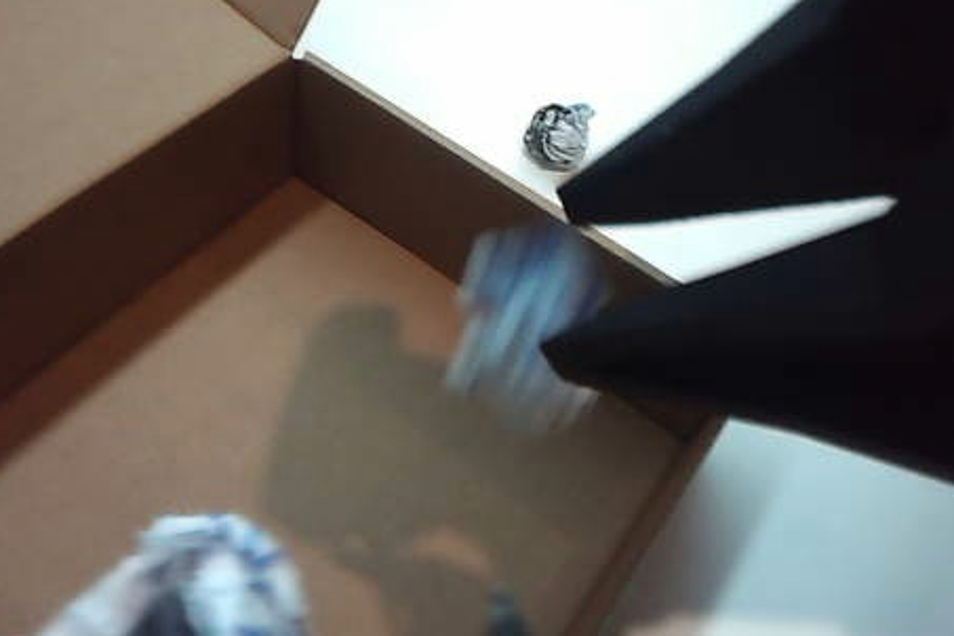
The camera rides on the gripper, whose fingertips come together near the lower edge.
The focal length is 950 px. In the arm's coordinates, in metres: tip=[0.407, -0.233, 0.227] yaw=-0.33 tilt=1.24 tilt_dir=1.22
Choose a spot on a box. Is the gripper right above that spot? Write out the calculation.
Box: at (102, 266)
Going straight down, the gripper lands: below the picture
Gap right in the picture ≈ -0.085 m
Gap up in the picture ≈ 0.166 m
Picture right, in the arm's axes = (cos(yaw), sin(yaw)) = (cos(-0.33), sin(-0.33)) = (0.946, -0.324)
Picture up, in the arm's axes = (-sin(yaw), cos(yaw)) = (0.324, 0.946)
Move = gap right · picture right + gap up · picture up = -0.085 · (0.946, -0.324) + 0.166 · (0.324, 0.946) = (-0.027, 0.185) m
Target = tip + move = (0.407, -0.233) + (-0.027, 0.185) = (0.380, -0.048) m
Length of the move = √((-0.027)² + 0.185²) = 0.187 m
Lined up (within 0.02 m)? 0.187 ≥ 0.02, so no
